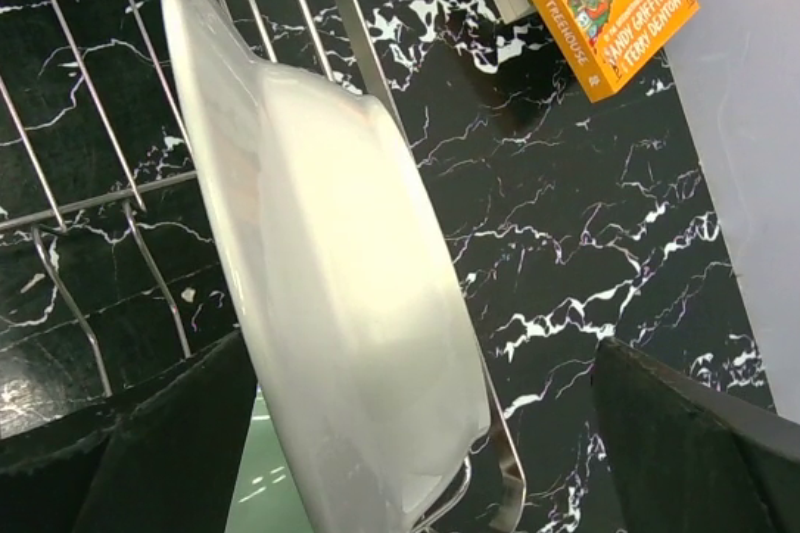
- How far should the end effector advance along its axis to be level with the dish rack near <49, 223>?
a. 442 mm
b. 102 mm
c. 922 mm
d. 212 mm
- b.
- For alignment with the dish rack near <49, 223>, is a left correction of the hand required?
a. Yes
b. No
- a.
